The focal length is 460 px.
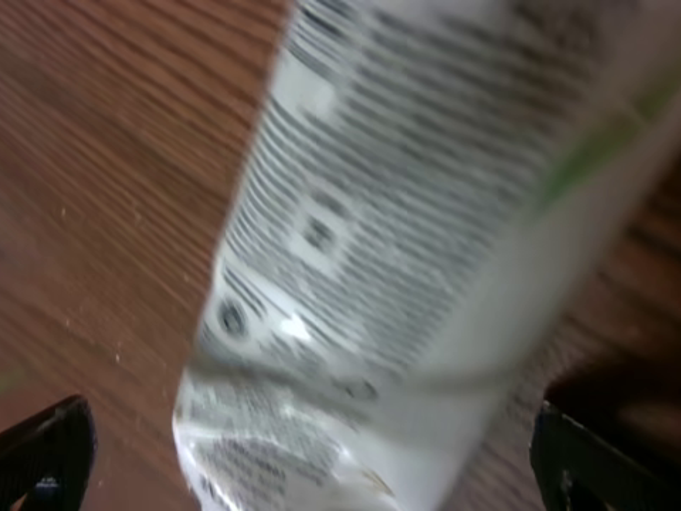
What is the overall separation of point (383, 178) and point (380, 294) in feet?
0.085

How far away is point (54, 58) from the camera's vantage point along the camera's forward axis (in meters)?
0.146

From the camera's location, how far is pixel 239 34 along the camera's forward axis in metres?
0.110

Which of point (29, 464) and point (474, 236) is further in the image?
point (474, 236)

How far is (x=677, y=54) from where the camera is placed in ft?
0.242

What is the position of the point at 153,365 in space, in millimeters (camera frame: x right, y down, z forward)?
(-68, 40, 163)

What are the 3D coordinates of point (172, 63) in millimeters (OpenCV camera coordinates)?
(-46, -53, 123)

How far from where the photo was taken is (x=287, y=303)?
11.8cm

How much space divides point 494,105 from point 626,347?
0.167 ft

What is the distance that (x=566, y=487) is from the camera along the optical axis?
0.282ft

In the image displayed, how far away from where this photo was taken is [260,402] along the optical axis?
133 mm

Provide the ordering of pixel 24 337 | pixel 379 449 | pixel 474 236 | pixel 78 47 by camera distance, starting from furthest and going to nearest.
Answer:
pixel 24 337 → pixel 78 47 → pixel 379 449 → pixel 474 236

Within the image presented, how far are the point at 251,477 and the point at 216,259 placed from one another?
0.068 meters

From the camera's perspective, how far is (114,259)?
0.518ft

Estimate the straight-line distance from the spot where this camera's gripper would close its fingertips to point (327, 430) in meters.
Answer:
0.031

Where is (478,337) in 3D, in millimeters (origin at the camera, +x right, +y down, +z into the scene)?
(29, 17, 99)

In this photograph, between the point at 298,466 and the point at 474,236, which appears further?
the point at 298,466

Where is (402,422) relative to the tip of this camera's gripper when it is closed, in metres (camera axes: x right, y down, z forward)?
(0.021, 0.006, 0.019)

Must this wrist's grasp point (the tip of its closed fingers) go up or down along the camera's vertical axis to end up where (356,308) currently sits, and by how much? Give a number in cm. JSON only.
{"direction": "up", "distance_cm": 2.2}

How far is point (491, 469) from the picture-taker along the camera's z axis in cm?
10.8

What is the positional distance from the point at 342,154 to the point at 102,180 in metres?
0.095

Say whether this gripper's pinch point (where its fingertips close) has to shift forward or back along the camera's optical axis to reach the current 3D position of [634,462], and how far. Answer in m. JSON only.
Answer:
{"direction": "back", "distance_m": 0.025}

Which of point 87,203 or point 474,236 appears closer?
point 474,236

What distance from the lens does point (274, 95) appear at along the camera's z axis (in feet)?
0.355

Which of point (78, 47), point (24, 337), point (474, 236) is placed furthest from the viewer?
point (24, 337)

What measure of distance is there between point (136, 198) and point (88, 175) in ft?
0.084

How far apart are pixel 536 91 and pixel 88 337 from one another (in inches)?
7.03
